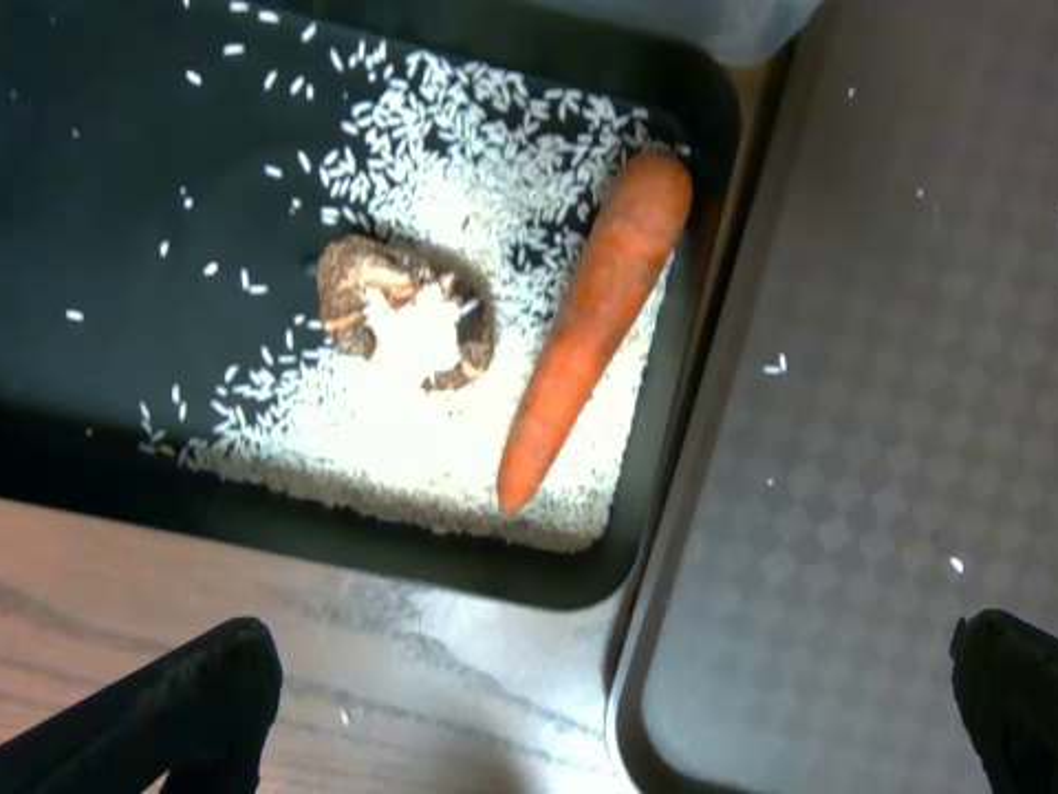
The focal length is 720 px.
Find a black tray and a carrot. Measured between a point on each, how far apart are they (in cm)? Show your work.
Black tray: at (3, 444), depth ≈ 25.2 cm
Carrot: at (640, 221), depth ≈ 23.2 cm
Difference across the image ≈ 23.8 cm
Depth difference = 25.2 − 23.2 = 2.0 cm
Distance = √(difference across the image² + depth difference²) = √(23.8² + 2.0²) = 23.9 cm
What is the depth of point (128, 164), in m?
0.249
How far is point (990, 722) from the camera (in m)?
0.088
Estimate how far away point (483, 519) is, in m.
0.265
